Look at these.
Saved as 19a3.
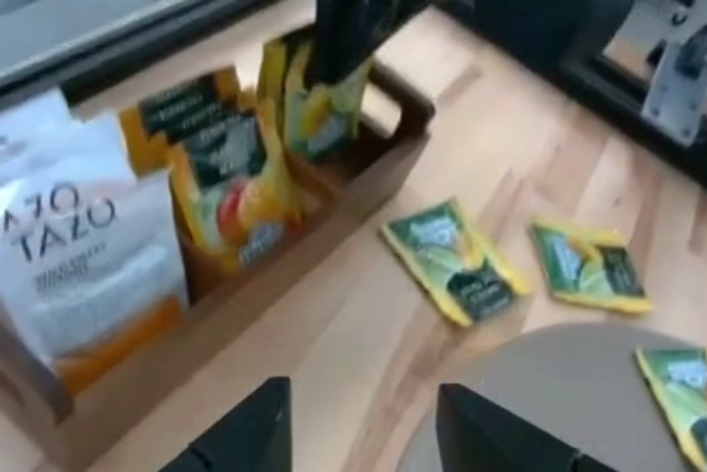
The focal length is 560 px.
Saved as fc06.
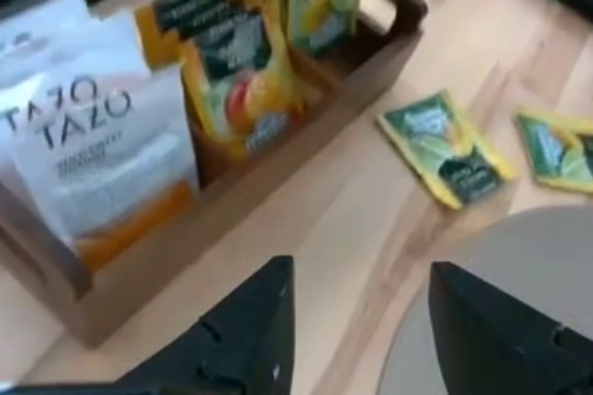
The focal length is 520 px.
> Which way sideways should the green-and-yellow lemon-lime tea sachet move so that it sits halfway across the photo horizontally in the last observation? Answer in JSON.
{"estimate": "left"}
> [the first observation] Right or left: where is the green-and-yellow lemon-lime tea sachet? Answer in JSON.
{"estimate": "right"}
